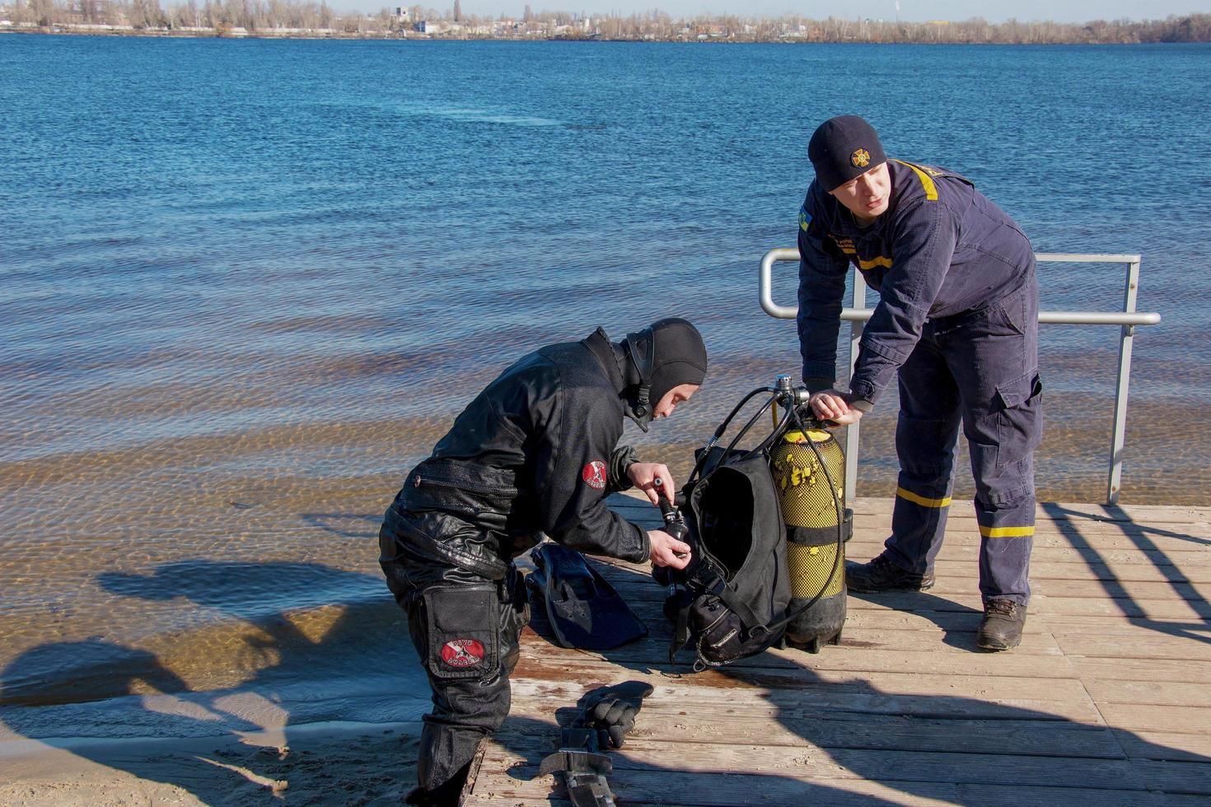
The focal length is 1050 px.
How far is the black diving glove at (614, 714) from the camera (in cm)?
297.9
